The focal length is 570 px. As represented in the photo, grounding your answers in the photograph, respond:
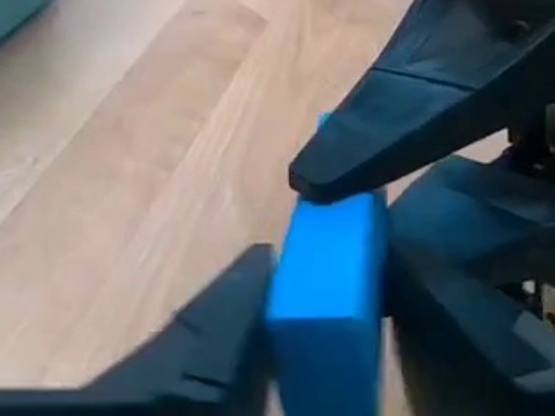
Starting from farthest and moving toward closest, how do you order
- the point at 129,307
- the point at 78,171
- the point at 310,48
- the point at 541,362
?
the point at 310,48, the point at 78,171, the point at 129,307, the point at 541,362

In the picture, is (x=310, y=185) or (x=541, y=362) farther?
(x=310, y=185)

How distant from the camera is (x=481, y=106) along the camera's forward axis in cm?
10.7

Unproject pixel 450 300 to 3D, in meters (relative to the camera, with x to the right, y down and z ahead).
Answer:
(0.023, 0.012, 0.078)

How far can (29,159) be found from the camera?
0.792ft

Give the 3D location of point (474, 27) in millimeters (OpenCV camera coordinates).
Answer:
(43, -39, 122)

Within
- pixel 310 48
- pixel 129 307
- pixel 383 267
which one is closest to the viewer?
pixel 383 267

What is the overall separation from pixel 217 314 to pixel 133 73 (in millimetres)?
242

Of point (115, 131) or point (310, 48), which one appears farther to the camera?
point (310, 48)

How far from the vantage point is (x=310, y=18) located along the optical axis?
380 mm

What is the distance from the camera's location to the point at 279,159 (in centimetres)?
30.3

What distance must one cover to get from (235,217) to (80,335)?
0.09 meters

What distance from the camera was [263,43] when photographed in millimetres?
347

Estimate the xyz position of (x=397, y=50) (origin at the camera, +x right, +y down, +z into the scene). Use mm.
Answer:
(26, -35, 124)

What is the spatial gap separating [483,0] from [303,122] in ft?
0.66

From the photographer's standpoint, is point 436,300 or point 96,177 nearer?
point 436,300

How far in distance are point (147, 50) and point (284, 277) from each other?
24.8 cm

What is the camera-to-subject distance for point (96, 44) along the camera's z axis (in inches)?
11.40

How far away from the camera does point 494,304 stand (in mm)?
77

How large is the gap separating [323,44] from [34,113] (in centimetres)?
19.4

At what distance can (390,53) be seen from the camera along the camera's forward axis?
124 millimetres

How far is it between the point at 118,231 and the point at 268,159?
0.09 meters

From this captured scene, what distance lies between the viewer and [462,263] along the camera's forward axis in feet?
0.40
